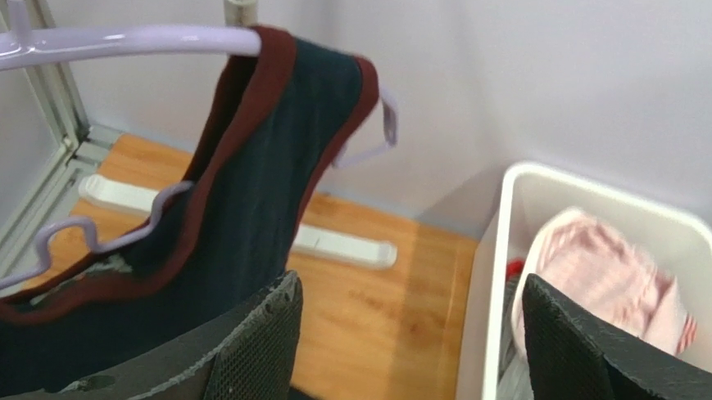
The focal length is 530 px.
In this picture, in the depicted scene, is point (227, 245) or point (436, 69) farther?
point (436, 69)

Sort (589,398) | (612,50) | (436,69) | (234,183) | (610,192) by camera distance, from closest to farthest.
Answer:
(589,398)
(234,183)
(612,50)
(436,69)
(610,192)

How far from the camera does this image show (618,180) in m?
0.599

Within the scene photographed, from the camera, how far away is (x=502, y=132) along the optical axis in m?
0.582

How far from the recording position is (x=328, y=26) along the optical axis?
1.735 feet

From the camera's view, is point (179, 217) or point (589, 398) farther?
point (179, 217)

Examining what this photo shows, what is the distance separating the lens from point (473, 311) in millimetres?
607

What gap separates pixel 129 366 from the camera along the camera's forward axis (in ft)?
0.274

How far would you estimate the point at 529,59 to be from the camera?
501 mm

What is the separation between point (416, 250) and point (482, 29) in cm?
31.5

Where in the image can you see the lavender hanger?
(66, 40)

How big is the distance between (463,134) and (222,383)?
1.771 ft

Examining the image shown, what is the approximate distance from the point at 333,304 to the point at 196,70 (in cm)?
30.9

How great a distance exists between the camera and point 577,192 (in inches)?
23.65

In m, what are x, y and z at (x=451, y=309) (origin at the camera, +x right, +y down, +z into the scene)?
(0.122, 0.140, 0.666)

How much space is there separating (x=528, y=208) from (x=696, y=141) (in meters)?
0.200

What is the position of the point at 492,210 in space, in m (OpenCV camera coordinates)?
(0.180, 0.014, 0.688)

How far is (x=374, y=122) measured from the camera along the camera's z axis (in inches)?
24.15
